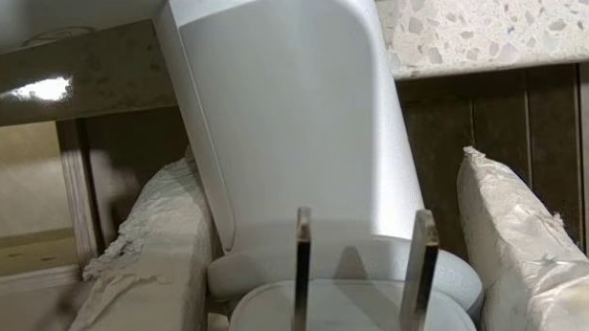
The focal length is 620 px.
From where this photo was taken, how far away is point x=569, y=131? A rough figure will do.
49 cm.

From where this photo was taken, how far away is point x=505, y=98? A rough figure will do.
57 cm.

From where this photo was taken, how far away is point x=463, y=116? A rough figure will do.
64 cm.

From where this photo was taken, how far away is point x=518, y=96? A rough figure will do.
55 cm.

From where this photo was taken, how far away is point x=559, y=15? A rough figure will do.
17 cm.

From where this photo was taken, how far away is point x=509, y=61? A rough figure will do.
16 cm.

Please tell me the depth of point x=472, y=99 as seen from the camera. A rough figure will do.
62 cm.

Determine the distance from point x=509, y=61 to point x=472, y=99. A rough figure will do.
47 cm.

